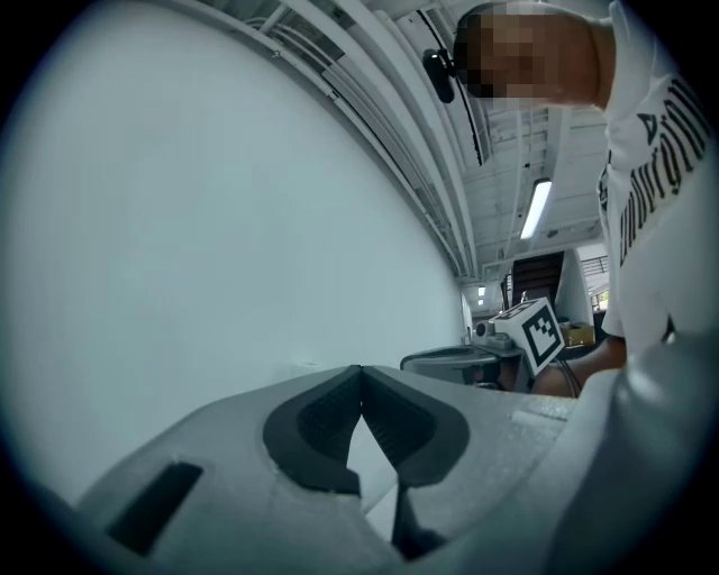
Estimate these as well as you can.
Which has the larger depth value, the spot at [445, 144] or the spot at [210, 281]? Looks like the spot at [445, 144].
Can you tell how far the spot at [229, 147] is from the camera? Close to 0.34 metres.
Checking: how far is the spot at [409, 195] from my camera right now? Around 1.62 metres.
